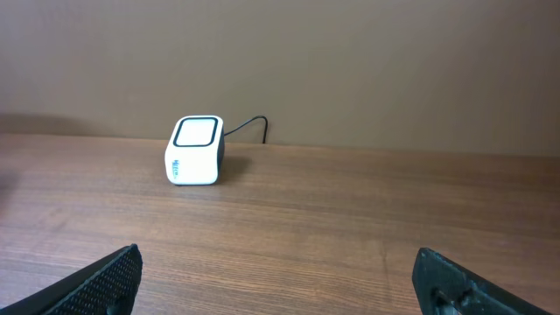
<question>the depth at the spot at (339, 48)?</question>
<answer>Approx. 21.0 in</answer>
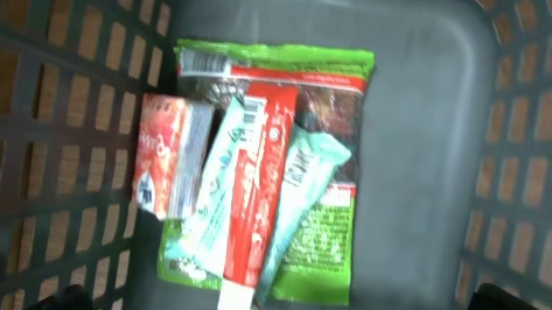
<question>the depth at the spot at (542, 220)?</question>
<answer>Approx. 7.4 in</answer>
